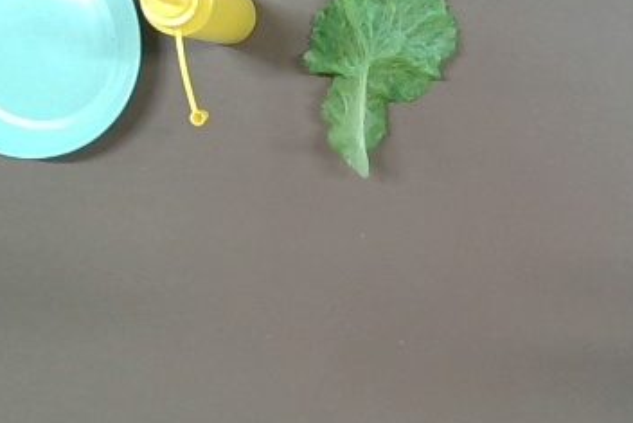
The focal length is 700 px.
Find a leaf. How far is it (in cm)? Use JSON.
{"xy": [385, 31], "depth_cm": 56.7}
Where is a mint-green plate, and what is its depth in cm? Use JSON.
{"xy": [18, 11], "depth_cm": 58.0}
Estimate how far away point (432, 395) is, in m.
0.652
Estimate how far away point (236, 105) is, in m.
0.601
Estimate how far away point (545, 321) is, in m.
0.636
